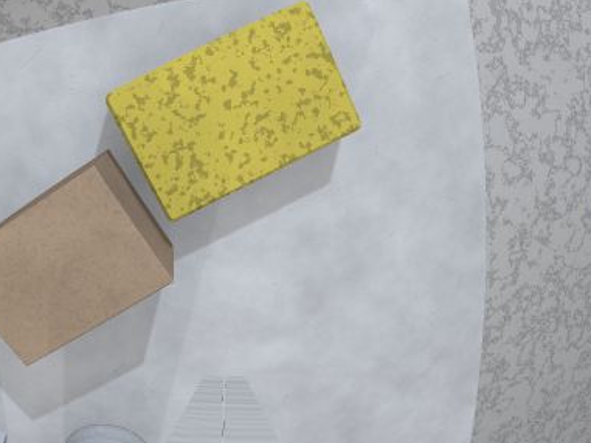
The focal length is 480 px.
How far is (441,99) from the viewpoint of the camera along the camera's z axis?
0.283 m

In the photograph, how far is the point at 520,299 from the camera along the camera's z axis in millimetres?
1472

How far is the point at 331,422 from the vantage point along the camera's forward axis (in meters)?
0.335

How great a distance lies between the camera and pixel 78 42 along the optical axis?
0.222 m

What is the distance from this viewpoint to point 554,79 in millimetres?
1275

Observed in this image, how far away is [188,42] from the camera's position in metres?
0.237

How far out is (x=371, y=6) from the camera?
25.6 cm

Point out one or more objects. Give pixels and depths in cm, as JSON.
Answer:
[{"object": "sponge", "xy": [235, 110], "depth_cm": 22.9}, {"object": "box", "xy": [67, 260], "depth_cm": 20.3}]

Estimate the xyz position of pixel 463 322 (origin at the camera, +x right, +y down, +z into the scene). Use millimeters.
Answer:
(125, 76, 338)

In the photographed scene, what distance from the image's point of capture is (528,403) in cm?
166.0

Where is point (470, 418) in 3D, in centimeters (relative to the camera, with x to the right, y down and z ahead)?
(15.5, 17.1, 37.6)
